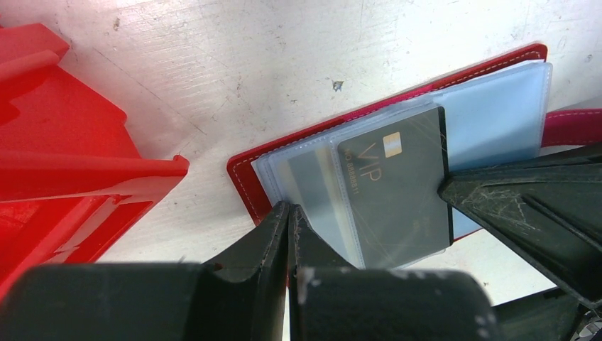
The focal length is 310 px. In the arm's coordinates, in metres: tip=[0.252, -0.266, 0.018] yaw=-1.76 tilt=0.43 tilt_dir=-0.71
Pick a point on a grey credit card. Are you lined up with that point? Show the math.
Grey credit card: at (397, 192)
Going straight down, the gripper lands at: (285, 197)
Gap right in the image ≈ 0.057 m
Gap up in the image ≈ 0.003 m
Image right, in the arm's axes = (cos(yaw), sin(yaw)) = (cos(-1.76), sin(-1.76)) = (-0.188, -0.982)
Image up, in the arm's axes = (-sin(yaw), cos(yaw)) = (0.982, -0.188)
Move = gap right × image right + gap up × image up = 0.057 × (-0.188, -0.982) + 0.003 × (0.982, -0.188) = (-0.008, -0.057) m
Goal = tip + move = (0.252, -0.266) + (-0.008, -0.057) = (0.244, -0.323) m
Length of the move = √((-0.008)² + (-0.057)²) = 0.058 m
Lined up (within 0.02 m)? 0.058 ≥ 0.02, so no
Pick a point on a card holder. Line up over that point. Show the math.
Card holder: at (245, 181)
Going straight down, the gripper lands at: (285, 197)
Gap right in the image ≈ -0.020 m
Gap up in the image ≈ 0.013 m
Image right, in the arm's axes = (cos(yaw), sin(yaw)) = (cos(-1.76), sin(-1.76)) = (-0.188, -0.982)
Image up, in the arm's axes = (-sin(yaw), cos(yaw)) = (0.982, -0.188)
Move = gap right × image right + gap up × image up = -0.020 × (-0.188, -0.982) + 0.013 × (0.982, -0.188) = (0.017, 0.017) m
Goal = tip + move = (0.252, -0.266) + (0.017, 0.017) = (0.269, -0.249) m
Length of the move = √(0.017² + 0.017²) = 0.024 m
Lined up to begin with (within 0.02 m)? 0.024 ≥ 0.02, so no
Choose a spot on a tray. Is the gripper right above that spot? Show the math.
Tray: at (64, 163)
Going straight down, the gripper lands at: (285, 197)
Gap right in the image ≈ -0.058 m
Gap up in the image ≈ 0.058 m
Image right, in the arm's axes = (cos(yaw), sin(yaw)) = (cos(-1.76), sin(-1.76)) = (-0.188, -0.982)
Image up, in the arm's axes = (-sin(yaw), cos(yaw)) = (0.982, -0.188)
Move = gap right × image right + gap up × image up = -0.058 × (-0.188, -0.982) + 0.058 × (0.982, -0.188) = (0.068, 0.046) m
Goal = tip + move = (0.252, -0.266) + (0.068, 0.046) = (0.320, -0.220) m
Length of the move = √(0.068² + 0.046²) = 0.082 m
Lined up (within 0.02 m)? 0.082 ≥ 0.02, so no
